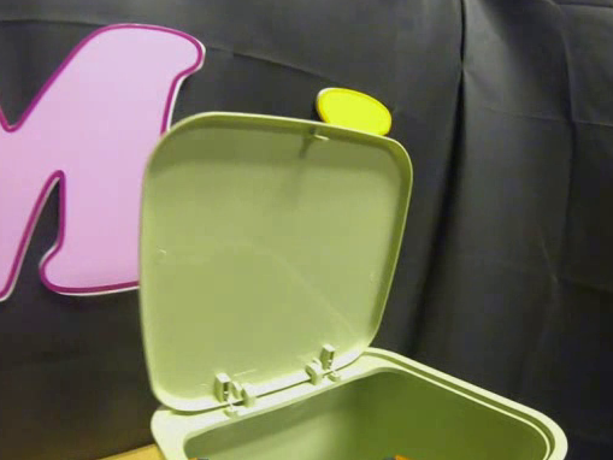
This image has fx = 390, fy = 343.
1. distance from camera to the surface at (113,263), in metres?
0.346 m.
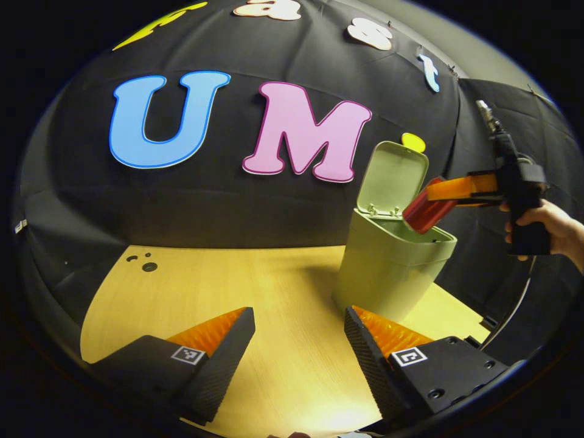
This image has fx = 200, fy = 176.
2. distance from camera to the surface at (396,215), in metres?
0.477 m.
